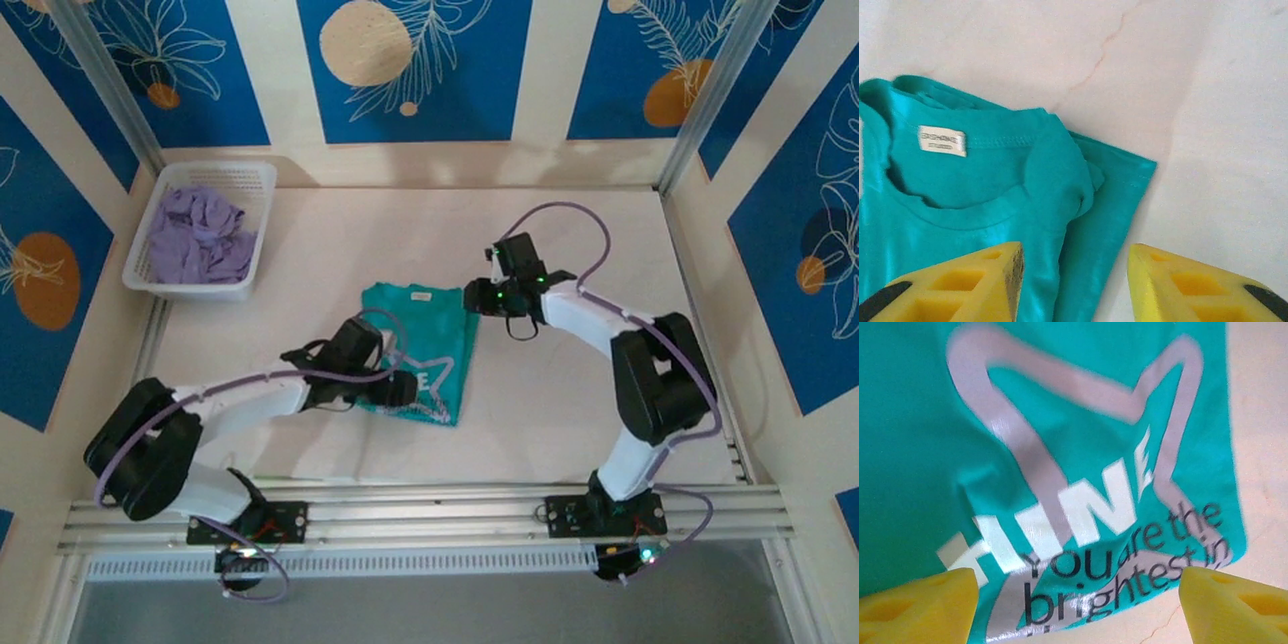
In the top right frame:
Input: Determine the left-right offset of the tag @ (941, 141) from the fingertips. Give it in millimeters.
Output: 90 millimeters to the left
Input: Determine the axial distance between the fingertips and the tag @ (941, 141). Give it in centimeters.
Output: 9.3 centimeters
